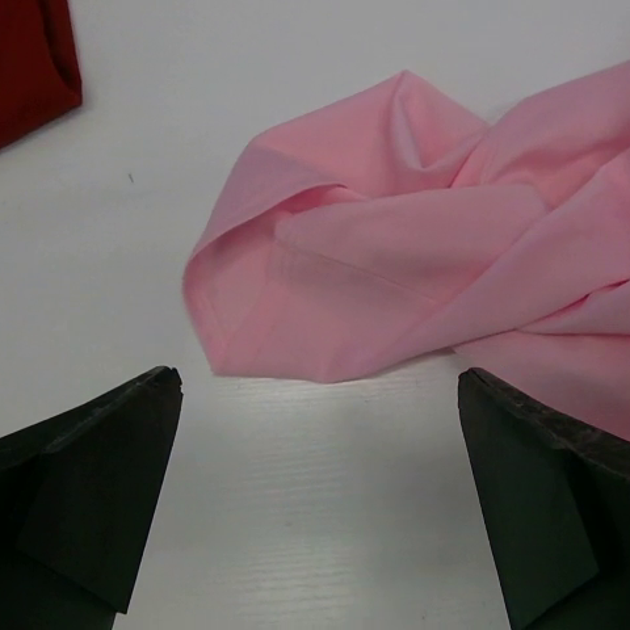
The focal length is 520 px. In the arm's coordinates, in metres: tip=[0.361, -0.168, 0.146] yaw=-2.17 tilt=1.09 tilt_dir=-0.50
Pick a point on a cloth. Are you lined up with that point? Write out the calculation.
Cloth: pixel (563, 243)
Spot straight below the gripper: (370, 398)
Gap right in the image ≈ 0.091 m
Gap up in the image ≈ 0.062 m
Image right, in the arm's axes = (cos(yaw), sin(yaw)) = (cos(-2.17), sin(-2.17)) = (-0.564, -0.826)
Image up, in the arm's axes = (-sin(yaw), cos(yaw)) = (0.826, -0.564)
Move = gap right × image right + gap up × image up = 0.091 × (-0.564, -0.826) + 0.062 × (0.826, -0.564) = (0.000, -0.110) m
Target = tip + move = (0.361, -0.168) + (0.000, -0.110) = (0.361, -0.278) m
Length of the move = √(0.000² + (-0.110)²) = 0.110 m
Lined up (within 0.02 m)? 0.110 ≥ 0.02, so no
